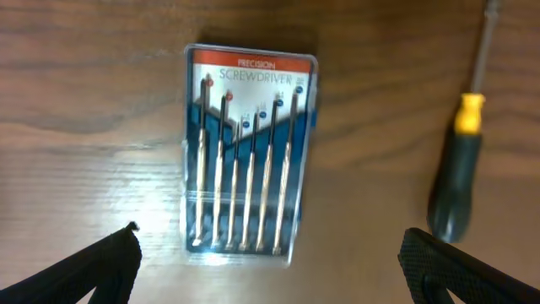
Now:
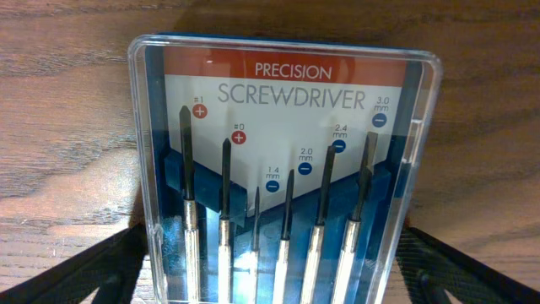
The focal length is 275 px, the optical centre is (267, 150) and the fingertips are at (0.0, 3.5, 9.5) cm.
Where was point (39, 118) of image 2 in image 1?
[123, 86]
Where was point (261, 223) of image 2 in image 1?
[240, 144]
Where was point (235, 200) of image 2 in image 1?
[226, 130]
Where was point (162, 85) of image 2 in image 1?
[191, 69]
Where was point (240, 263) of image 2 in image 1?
[227, 167]
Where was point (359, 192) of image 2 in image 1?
[290, 125]
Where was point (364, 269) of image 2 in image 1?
[295, 173]
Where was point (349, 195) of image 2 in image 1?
[285, 128]
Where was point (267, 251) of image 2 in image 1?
[243, 160]
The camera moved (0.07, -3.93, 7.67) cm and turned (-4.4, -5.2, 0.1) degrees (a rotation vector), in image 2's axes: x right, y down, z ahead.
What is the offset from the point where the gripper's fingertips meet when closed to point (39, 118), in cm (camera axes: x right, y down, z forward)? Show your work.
Same point in image 1: (123, 86)
Lens distortion: small
With the camera's turn undone = (123, 86) rotated by (4.4, 5.2, -0.1) degrees = (151, 67)
Disparity in x = 151 − 39 = 112 px
Pixels from centre = 151 − 267 = -116 px
Depth = (focal length × move right − pixels from centre × move ahead) / disparity = (275 × 0.07 − (-116) × 7.67) / 112 = (19.25 − (-889.72)) / 112 = 908.97 / 112 = 8.1 cm
Right of the camera = (x − centre x) × depth / focal length = (39 − 267) × 8.1 / 275 = -6.7 cm
Down from the camera = (y − centre y) × depth / focal length = (118 − 150) × 8.1 / 275 = -0.9 cm
From the fingertips = (right, down, depth) − fingertips = (-6.7, -0.9, 8.1) − (0.0, 3.5, 9.5) = (-6.7, -4.4, -1.4) cm
If I closed now, would that point be between the fingertips? no
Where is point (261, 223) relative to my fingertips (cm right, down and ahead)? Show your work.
Same point in image 1: (240, 144)
Lens distortion: small
With the camera's turn undone = (240, 144) rotated by (4.4, 5.2, -0.1) degrees = (265, 123)
Disparity in y = 123 − 223 = -100 px
Pixels from centre = 123 − 150 = -27 px
Depth = (focal length × move down − pixels from centre × move ahead) / disparity = (275 × (-3.93) − (-27) × 7.67) / (-100) = (-1080.75 − (-207.09)) / (-100) = -873.66 / (-100) = 8.7 cm
Right of the camera = (x − centre x) × depth / focal length = (261 − 267) × 8.7 / 275 = -0.2 cm
Down from the camera = (y − centre y) × depth / focal length = (223 − 150) × 8.7 / 275 = 2.3 cm
From the fingertips = (right, down, depth) − fingertips = (-0.2, 2.3, 8.7) − (0.0, 3.5, 9.5) = (-0.2, -1.2, -0.8) cm
If I closed now, would that point be between the fingertips? maybe
